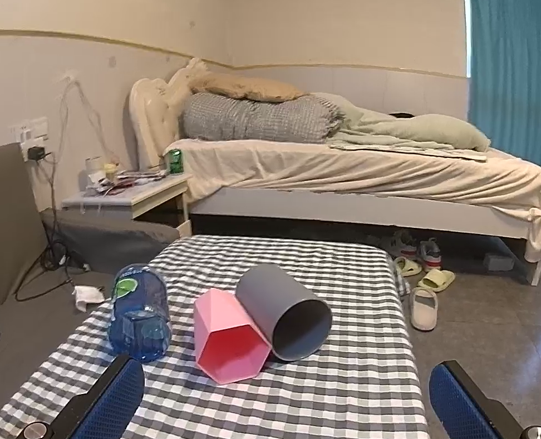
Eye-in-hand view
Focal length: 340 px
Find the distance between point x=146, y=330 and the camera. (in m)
0.311 m
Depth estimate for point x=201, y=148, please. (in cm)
165.9 cm
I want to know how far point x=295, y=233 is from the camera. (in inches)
71.4 in
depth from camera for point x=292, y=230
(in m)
1.813 m
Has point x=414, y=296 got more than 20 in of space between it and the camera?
yes
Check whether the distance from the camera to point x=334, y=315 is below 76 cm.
yes
